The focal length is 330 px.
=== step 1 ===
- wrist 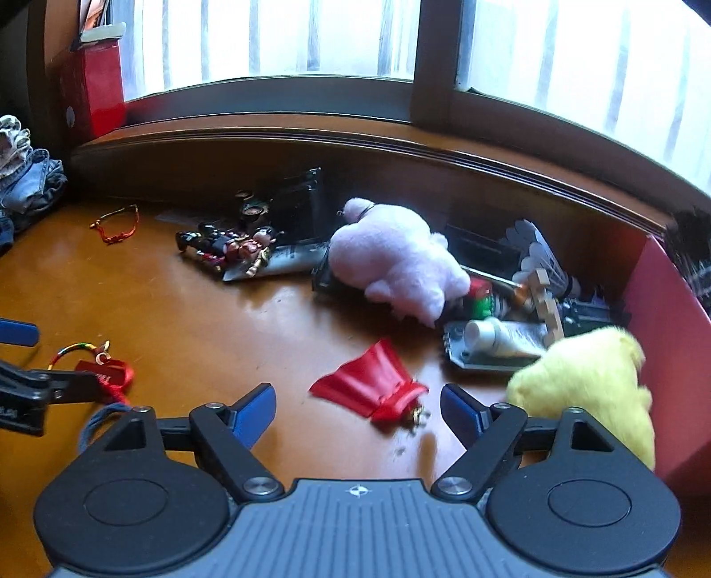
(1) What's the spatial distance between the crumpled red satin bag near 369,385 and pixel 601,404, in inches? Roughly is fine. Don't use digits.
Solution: Five inches.
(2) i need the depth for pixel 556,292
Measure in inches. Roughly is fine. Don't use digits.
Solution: Nine inches.
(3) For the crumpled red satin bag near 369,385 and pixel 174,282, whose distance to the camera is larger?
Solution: Pixel 174,282.
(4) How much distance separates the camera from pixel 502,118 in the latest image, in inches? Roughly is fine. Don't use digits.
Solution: Eleven inches.
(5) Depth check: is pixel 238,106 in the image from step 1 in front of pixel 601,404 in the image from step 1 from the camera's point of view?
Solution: No.
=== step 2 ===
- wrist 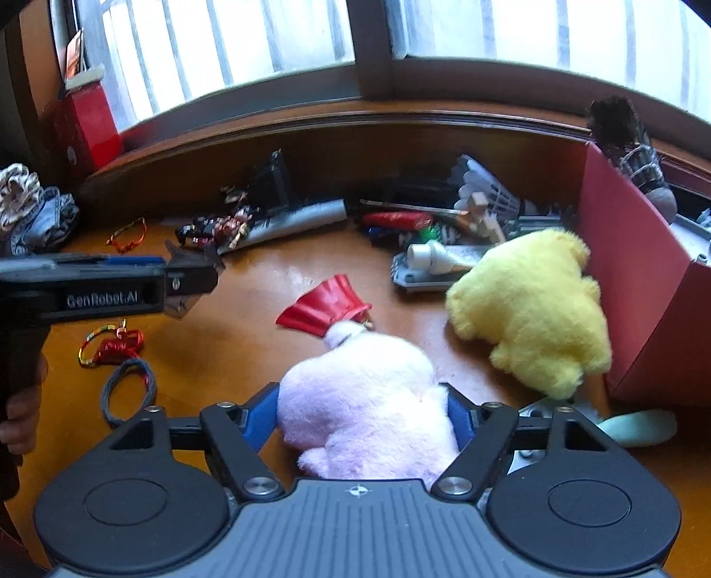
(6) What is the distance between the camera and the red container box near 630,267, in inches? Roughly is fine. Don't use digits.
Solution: Five inches.
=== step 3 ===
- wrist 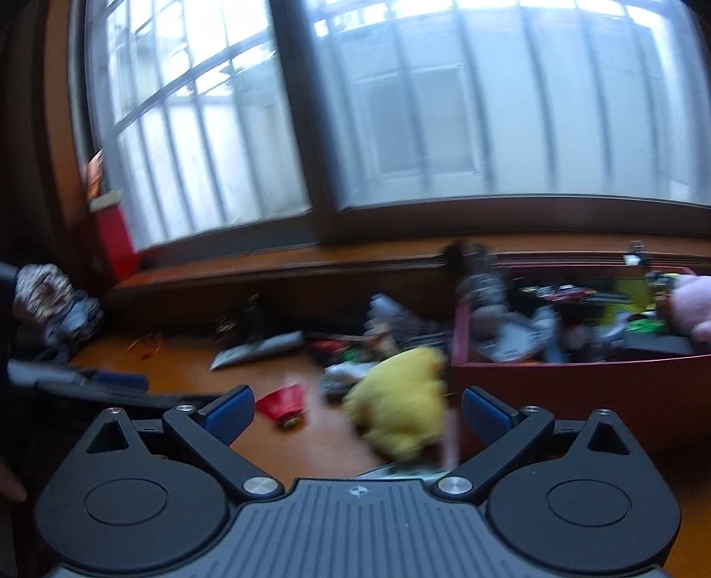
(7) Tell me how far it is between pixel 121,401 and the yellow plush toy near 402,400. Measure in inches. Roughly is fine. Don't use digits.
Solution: Eight inches.
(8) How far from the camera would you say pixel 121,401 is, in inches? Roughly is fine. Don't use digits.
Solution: Five inches.
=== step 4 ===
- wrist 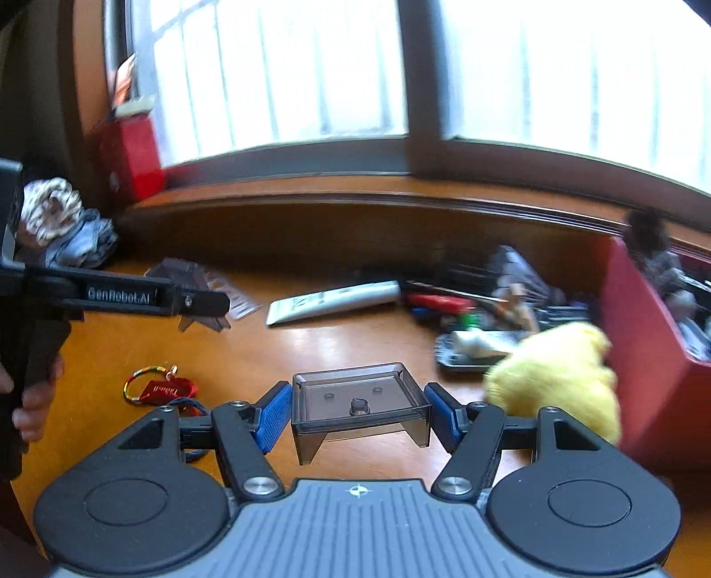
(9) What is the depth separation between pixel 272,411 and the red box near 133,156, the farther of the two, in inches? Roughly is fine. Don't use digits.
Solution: Sixteen inches.
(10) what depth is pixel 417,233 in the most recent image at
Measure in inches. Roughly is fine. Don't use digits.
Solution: Thirteen inches.
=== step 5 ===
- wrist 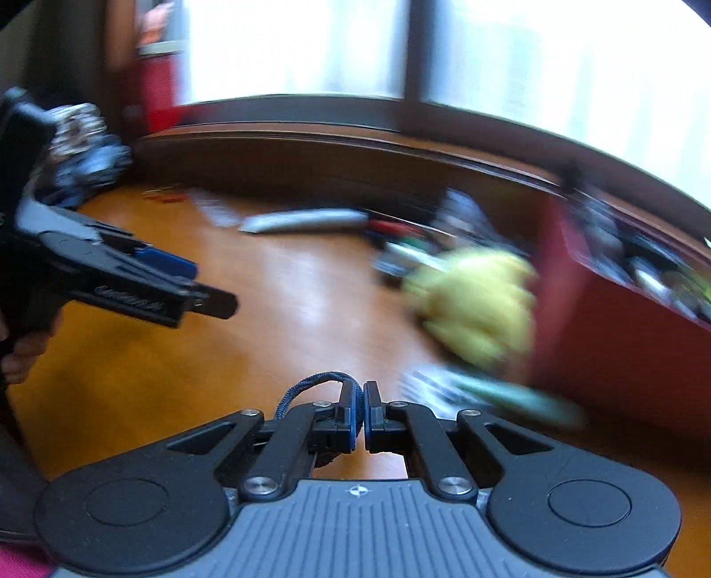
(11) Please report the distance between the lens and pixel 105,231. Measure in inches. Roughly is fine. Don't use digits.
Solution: Seven inches.
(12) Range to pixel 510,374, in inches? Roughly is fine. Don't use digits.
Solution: Nine inches.
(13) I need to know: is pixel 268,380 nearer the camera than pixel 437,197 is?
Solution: Yes.
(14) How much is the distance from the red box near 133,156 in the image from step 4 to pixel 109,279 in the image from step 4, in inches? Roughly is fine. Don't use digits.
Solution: Twenty-four inches.
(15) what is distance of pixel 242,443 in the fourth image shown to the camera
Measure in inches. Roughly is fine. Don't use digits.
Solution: Three inches.
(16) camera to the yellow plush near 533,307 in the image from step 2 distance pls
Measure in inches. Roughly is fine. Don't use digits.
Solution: Six inches.
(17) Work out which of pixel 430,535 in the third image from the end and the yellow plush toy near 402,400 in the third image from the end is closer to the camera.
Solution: Pixel 430,535 in the third image from the end.
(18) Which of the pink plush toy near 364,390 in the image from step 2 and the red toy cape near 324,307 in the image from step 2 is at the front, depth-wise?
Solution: The pink plush toy.
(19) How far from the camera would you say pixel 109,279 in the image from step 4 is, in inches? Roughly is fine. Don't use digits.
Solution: Five inches.
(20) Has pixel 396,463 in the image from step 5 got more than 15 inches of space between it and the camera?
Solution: No.
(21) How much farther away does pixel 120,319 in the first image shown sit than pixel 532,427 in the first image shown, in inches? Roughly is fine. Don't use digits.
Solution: Five inches.
